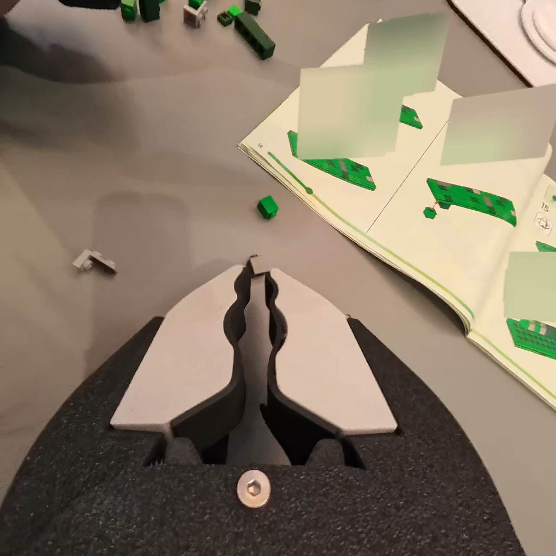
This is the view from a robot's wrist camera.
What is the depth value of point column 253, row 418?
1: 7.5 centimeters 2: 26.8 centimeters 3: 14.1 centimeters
3
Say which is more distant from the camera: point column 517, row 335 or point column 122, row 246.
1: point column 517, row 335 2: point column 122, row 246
1
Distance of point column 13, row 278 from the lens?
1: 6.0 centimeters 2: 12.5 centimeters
2
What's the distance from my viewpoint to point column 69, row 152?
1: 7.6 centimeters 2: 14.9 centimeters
2
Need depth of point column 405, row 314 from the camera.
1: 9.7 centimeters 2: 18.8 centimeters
2
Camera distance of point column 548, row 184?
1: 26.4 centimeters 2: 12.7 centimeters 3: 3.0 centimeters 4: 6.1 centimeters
1
